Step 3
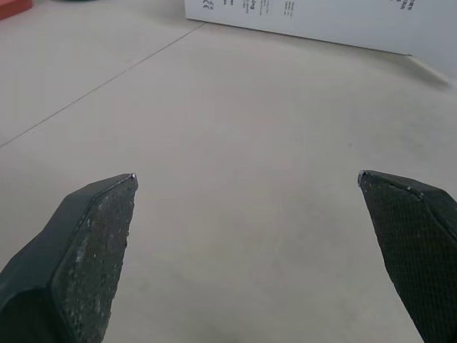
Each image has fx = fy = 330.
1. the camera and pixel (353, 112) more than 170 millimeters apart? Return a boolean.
true
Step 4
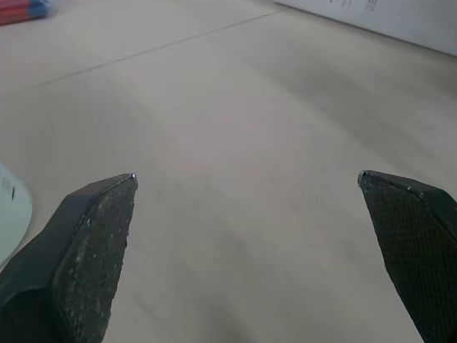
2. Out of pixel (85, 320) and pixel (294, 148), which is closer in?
pixel (85, 320)
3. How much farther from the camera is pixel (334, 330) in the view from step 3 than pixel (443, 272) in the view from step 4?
80 millimeters
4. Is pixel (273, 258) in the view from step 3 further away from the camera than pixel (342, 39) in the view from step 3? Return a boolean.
false
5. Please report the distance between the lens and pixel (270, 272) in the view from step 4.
166 millimeters
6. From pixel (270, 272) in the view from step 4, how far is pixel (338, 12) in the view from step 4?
341 millimeters
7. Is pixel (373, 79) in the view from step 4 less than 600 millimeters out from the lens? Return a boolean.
true
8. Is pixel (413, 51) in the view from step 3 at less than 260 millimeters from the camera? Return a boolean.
false
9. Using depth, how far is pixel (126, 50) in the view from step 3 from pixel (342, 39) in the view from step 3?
234 millimeters
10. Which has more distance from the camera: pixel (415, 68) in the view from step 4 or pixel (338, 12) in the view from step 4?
pixel (338, 12) in the view from step 4
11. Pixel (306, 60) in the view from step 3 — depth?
339 millimeters
